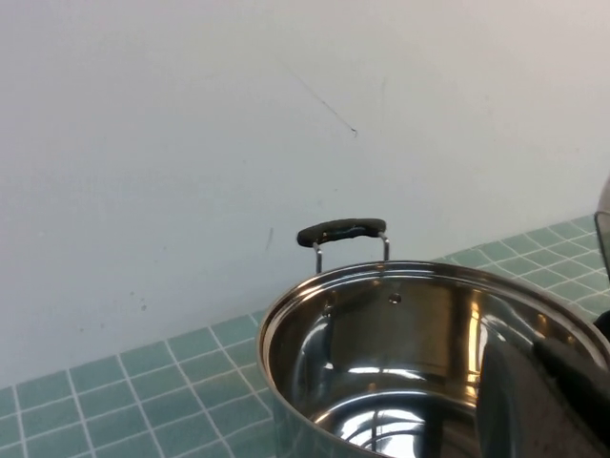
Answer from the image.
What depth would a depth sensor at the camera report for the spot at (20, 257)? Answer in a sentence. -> It's roughly 54.9 cm from the lens.
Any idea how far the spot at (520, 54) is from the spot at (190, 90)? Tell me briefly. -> About 46.6 cm.
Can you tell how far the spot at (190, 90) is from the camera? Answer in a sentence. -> The camera is 57.2 cm from the spot at (190, 90).
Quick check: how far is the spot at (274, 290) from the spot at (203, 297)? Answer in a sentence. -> The distance is about 9.3 cm.
